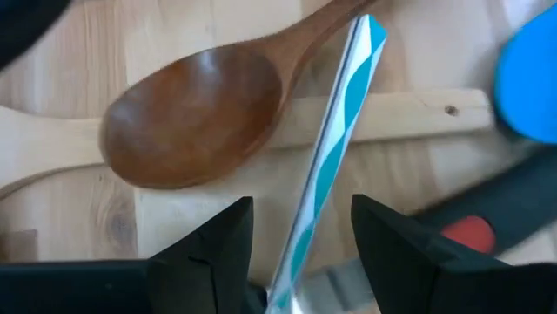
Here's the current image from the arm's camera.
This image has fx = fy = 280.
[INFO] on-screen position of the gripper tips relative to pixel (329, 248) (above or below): above
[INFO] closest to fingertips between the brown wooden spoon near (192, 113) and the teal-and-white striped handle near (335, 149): the teal-and-white striped handle
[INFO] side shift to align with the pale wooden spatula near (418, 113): 5.0 centimeters to the right
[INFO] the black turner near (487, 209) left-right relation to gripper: right
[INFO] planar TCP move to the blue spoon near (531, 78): 9.8 centimeters to the right; 4.7 centimeters up
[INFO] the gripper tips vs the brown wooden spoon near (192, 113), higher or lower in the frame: lower
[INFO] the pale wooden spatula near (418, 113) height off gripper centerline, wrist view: 3.2 centimeters up
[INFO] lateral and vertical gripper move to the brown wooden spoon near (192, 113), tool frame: 4.2 centimeters to the left; 3.6 centimeters up
